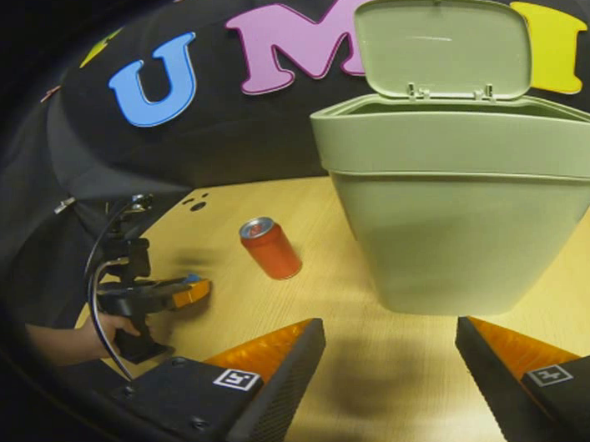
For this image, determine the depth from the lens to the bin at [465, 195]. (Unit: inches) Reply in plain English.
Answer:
The bin at [465, 195] lies at roughly 5.2 inches from the camera.
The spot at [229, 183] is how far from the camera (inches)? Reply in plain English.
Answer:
The spot at [229, 183] lies at roughly 32.4 inches from the camera.
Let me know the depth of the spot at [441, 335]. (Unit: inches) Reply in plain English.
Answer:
The camera sees the spot at [441, 335] at a depth of 9.2 inches.
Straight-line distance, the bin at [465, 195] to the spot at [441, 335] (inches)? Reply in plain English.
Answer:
Taking depth into account, the bin at [465, 195] and the spot at [441, 335] are 8.4 inches apart.
